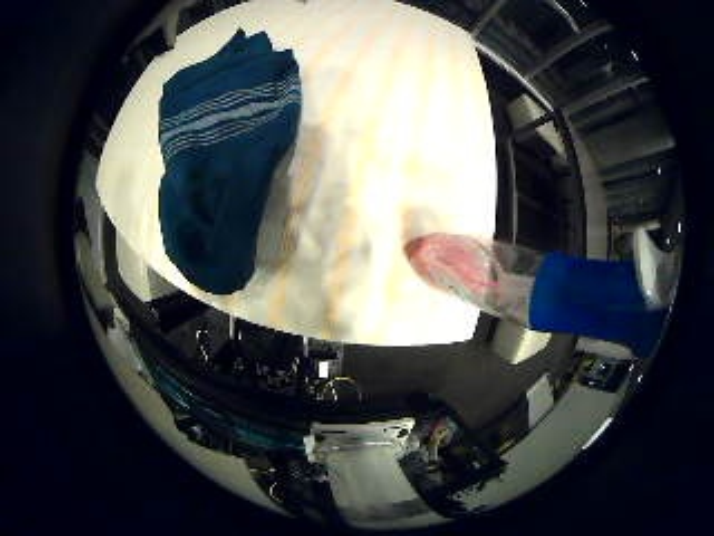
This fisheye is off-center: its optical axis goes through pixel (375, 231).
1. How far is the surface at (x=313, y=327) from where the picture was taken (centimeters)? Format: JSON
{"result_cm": 17.9}
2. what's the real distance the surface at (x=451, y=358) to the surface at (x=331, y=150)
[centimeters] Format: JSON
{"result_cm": 140.7}
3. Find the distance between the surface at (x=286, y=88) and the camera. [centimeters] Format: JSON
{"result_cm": 16.1}
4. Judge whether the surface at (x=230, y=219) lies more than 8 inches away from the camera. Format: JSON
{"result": false}
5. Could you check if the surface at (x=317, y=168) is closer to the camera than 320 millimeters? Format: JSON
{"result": true}
